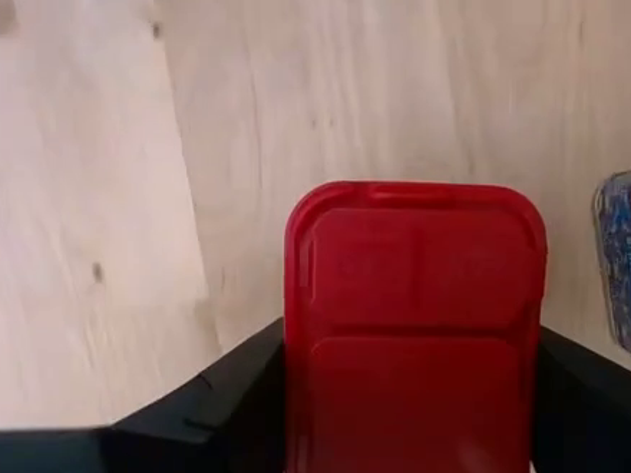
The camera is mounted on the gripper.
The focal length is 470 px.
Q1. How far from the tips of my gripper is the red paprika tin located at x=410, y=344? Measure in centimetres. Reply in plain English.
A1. Approximately 2.8 centimeters.

